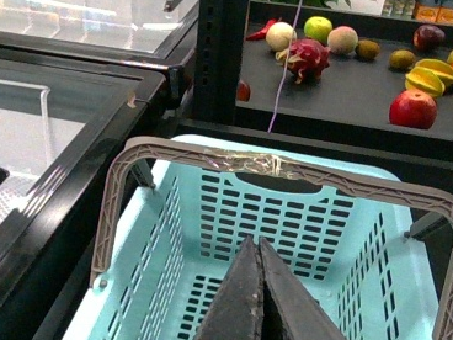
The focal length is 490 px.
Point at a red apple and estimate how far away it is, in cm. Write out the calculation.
Position in the image: (412, 110)
Edge pixels: (391, 105), (436, 111)
Apparent size = √((436 − 391)² + (111 − 105)²) = 45 px
Physical size ≈ 9.3 cm
Depth = focal length × physical size / apparent size = 490 × 9.3 / 45 = 101.3 cm
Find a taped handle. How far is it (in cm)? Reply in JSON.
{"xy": [212, 159], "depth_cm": 39.0}
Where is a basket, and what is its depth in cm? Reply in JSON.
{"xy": [174, 243], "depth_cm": 62.7}
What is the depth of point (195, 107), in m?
0.911
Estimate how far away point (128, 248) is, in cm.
45.2
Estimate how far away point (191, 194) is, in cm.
65.1
